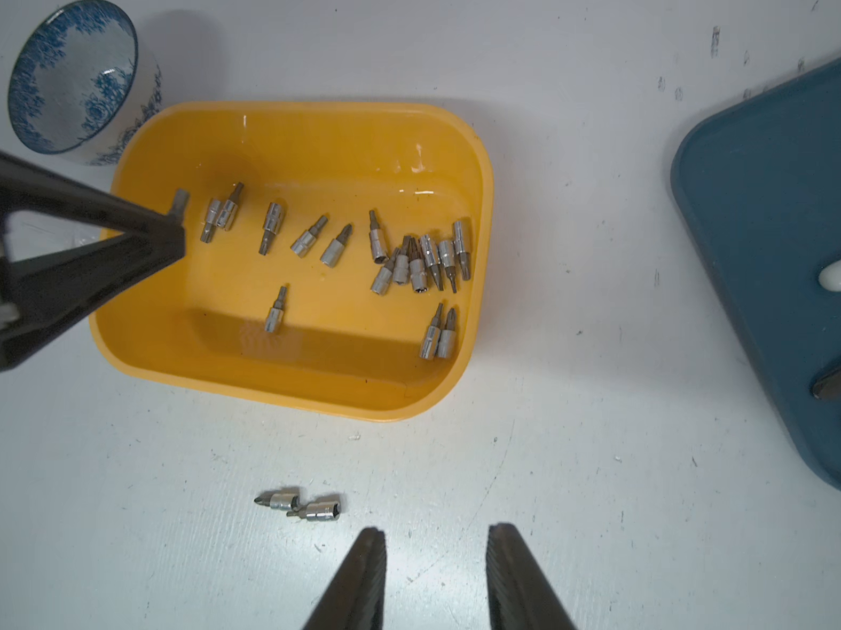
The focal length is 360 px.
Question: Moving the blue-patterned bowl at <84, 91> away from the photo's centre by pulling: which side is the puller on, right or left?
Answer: Left.

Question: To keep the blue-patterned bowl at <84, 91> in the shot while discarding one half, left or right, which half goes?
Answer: Right.

